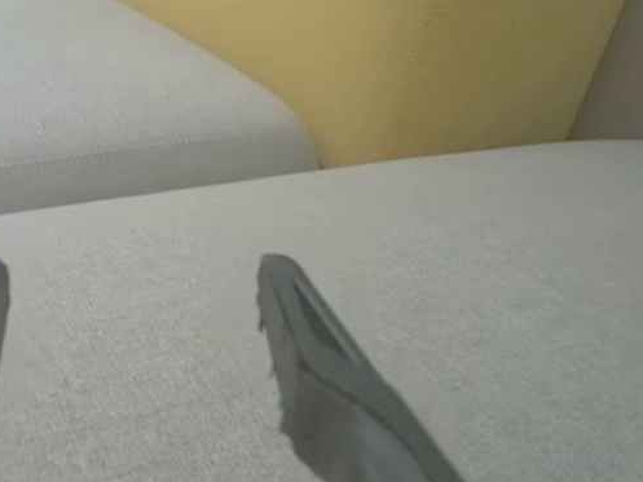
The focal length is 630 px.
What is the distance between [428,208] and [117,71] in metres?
0.37

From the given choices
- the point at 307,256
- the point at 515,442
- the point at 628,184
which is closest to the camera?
the point at 515,442

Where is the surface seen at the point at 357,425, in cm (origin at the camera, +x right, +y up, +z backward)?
(0.4, -2.1, -7.7)

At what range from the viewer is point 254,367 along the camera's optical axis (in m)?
0.27

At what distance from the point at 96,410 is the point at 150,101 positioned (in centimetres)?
43.6

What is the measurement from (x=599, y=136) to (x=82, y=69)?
2.037 feet

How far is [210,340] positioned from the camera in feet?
0.93

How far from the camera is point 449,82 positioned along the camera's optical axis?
693 millimetres

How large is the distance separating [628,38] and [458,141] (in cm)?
24.7

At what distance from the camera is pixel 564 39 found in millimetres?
750

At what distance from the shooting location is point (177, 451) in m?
0.23

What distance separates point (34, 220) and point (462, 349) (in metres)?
0.24

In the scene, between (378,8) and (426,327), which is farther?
(378,8)

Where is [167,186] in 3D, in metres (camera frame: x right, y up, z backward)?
(-0.140, 0.051, -0.581)

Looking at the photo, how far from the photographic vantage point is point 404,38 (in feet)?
2.18

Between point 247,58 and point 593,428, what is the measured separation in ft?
2.17

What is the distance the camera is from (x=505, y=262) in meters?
0.39

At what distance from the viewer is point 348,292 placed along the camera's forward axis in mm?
334

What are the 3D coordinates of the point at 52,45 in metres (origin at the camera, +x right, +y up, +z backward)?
(-0.296, 0.223, -0.661)

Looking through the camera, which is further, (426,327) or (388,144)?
(388,144)

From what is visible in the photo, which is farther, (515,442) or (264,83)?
(264,83)

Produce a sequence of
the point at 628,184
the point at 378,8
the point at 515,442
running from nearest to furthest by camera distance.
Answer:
the point at 515,442 → the point at 628,184 → the point at 378,8

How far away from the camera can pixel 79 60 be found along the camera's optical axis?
2.099 feet
